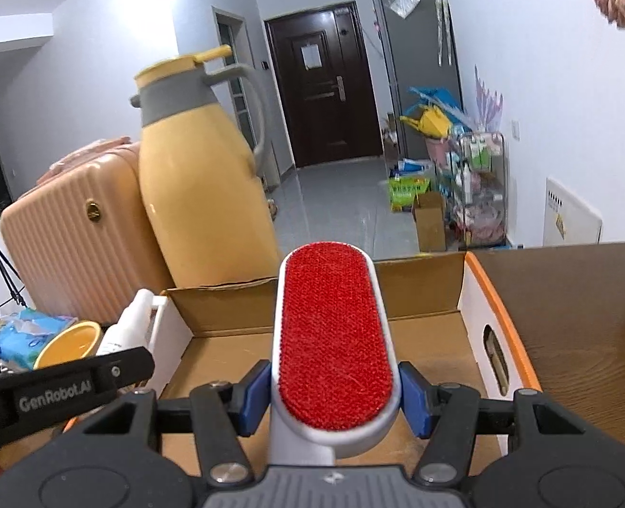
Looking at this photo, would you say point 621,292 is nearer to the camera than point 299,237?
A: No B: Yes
B: Yes
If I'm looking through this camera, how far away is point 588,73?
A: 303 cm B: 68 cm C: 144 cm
B: 68 cm
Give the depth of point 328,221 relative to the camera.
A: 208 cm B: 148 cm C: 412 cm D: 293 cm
D: 293 cm
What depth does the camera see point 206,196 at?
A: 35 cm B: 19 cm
A: 35 cm
